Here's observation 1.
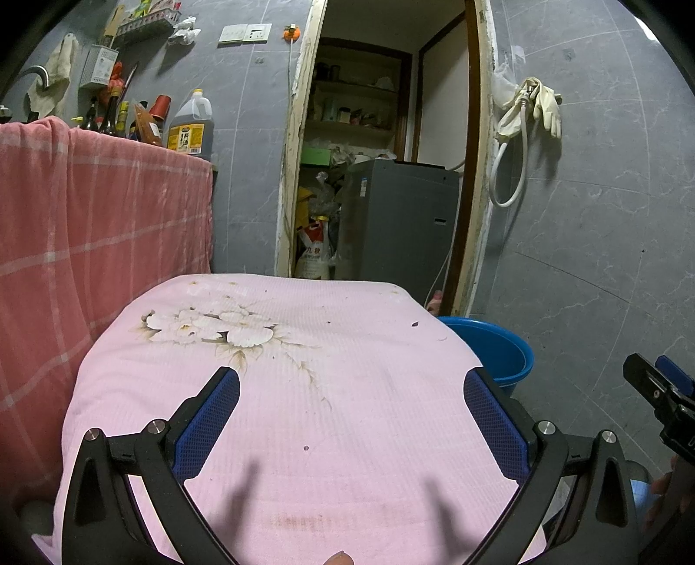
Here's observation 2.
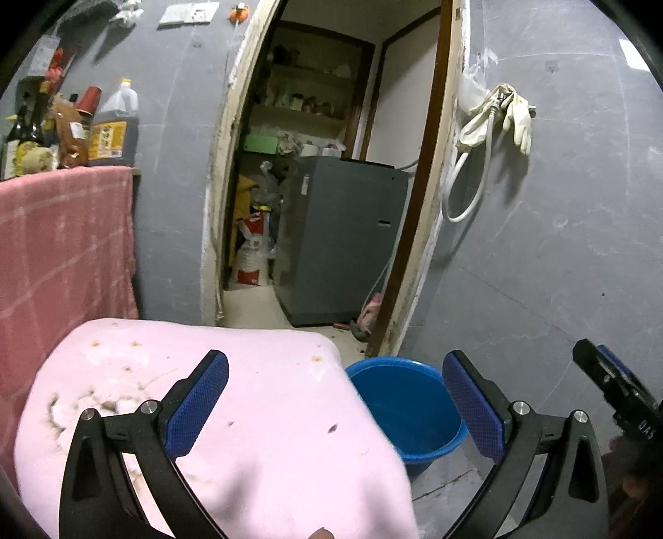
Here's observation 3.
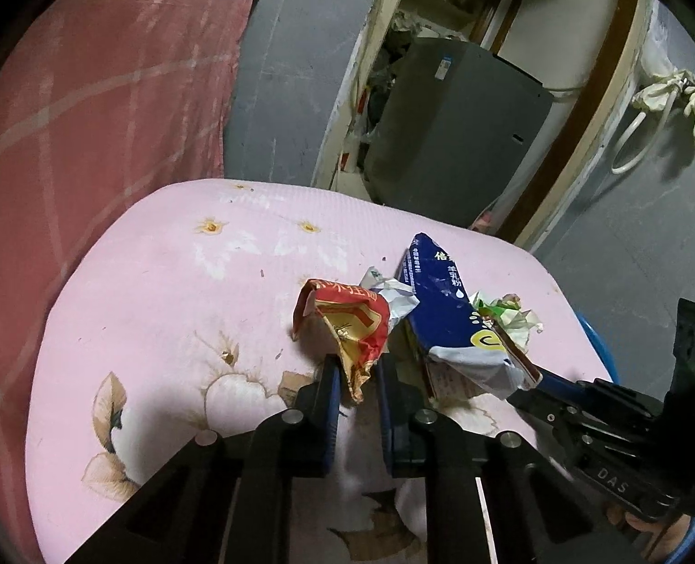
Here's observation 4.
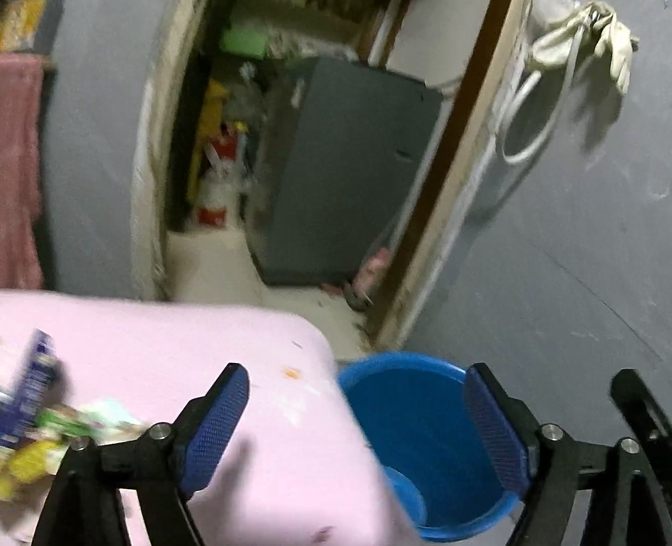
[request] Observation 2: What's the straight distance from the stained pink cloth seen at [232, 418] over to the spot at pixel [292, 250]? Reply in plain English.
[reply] Around 106.1 cm, point to point.
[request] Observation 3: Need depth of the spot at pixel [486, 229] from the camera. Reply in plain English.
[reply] It's roughly 113.6 cm from the lens.
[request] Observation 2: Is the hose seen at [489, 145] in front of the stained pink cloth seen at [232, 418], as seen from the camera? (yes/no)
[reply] No
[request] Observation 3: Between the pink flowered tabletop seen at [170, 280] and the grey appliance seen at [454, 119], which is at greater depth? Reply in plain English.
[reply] That's the grey appliance.
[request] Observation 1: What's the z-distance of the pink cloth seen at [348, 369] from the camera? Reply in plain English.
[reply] It's roughly 23.3 cm from the lens.
